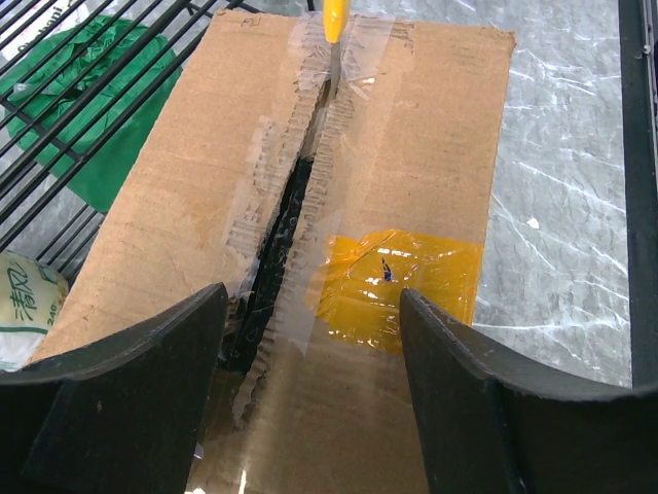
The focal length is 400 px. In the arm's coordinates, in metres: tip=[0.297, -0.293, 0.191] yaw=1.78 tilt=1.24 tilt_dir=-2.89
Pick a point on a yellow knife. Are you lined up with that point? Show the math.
Yellow knife: at (332, 26)
Where the gripper would land if lowered vertically: (312, 298)
Offset right in the picture ~ 0.012 m
Offset up in the picture ~ 0.094 m
Picture right, in the arm's axes = (cos(yaw), sin(yaw)) = (cos(1.78), sin(1.78)) = (-0.208, 0.978)
Picture up, in the arm's axes = (-sin(yaw), cos(yaw)) = (-0.978, -0.208)
Move = offset right * picture right + offset up * picture up = 0.012 * (-0.208, 0.978) + 0.094 * (-0.978, -0.208) = (-0.094, -0.008) m
Target = tip + move = (0.297, -0.293) + (-0.094, -0.008) = (0.203, -0.301) m
Distance to move = sqrt((-0.094)**2 + (-0.008)**2) = 0.094 m
Lined up (within 0.02 m)? 0.094 >= 0.02, so no
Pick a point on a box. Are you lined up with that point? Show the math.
Box: at (319, 417)
Where the gripper would land if lowered vertically: (312, 298)
Offset right in the picture ~ 0.003 m
Offset up in the picture ~ -0.042 m
Picture right, in the arm's axes = (cos(yaw), sin(yaw)) = (cos(1.78), sin(1.78)) = (-0.208, 0.978)
Picture up, in the arm's axes = (-sin(yaw), cos(yaw)) = (-0.978, -0.208)
Move = offset right * picture right + offset up * picture up = 0.003 * (-0.208, 0.978) + (-0.042) * (-0.978, -0.208) = (0.040, 0.012) m
Target = tip + move = (0.297, -0.293) + (0.040, 0.012) = (0.337, -0.281) m
Distance to move = sqrt(0.040**2 + 0.012**2) = 0.042 m
Lined up (within 0.02 m)? 0.042 >= 0.02, so no
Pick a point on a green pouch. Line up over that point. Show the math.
Green pouch: at (97, 184)
Where the gripper would land if lowered vertically: (312, 298)
Offset right in the picture ~ -0.178 m
Offset up in the picture ~ 0.109 m
Picture right, in the arm's axes = (cos(yaw), sin(yaw)) = (cos(1.78), sin(1.78)) = (-0.208, 0.978)
Picture up, in the arm's axes = (-sin(yaw), cos(yaw)) = (-0.978, -0.208)
Move = offset right * picture right + offset up * picture up = -0.178 * (-0.208, 0.978) + 0.109 * (-0.978, -0.208) = (-0.070, -0.197) m
Target = tip + move = (0.297, -0.293) + (-0.070, -0.197) = (0.227, -0.490) m
Distance to move = sqrt((-0.070)**2 + (-0.197)**2) = 0.209 m
Lined up before the move (within 0.02 m)? 0.209 >= 0.02, so no
